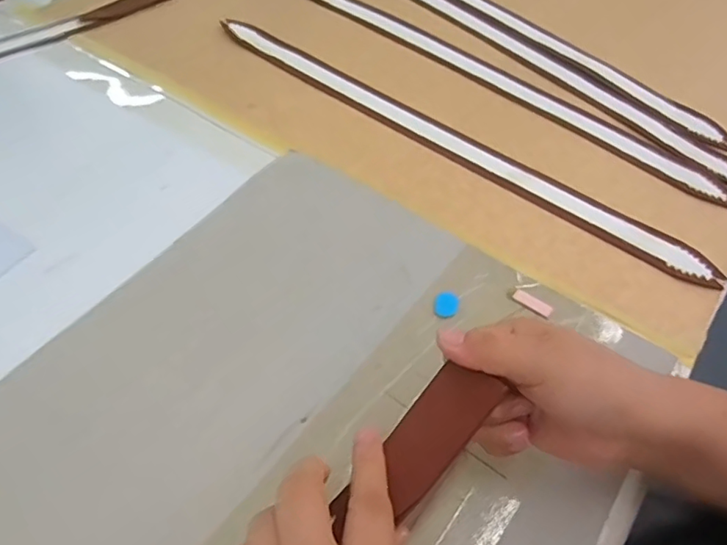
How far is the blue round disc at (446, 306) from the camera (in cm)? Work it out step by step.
Opposite edges: (446, 291), (446, 318)
Actual size ~ 2.0 cm
Size in the image = 318 - 291 = 27 px
Focal length ~ 550 px
Depth = focal length * actual size / size in the image = 550 * 2.0 / 27 = 40.7 cm
